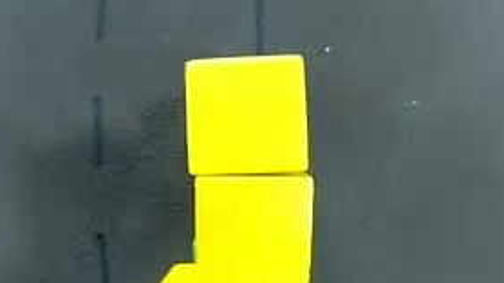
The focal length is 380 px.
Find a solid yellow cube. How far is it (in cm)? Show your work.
Position in the image: (246, 127)
Opposite edges: (187, 117), (306, 113)
Size in the image = sqrt((306 - 187)**2 + (117 - 113)**2) = 119 px
Real size ~ 3.0 cm
Depth = focal length * real size / size in the image = 380 * 3.0 / 119 = 9.6 cm
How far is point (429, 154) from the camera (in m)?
0.179
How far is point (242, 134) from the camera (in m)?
0.095
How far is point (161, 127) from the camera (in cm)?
18.6
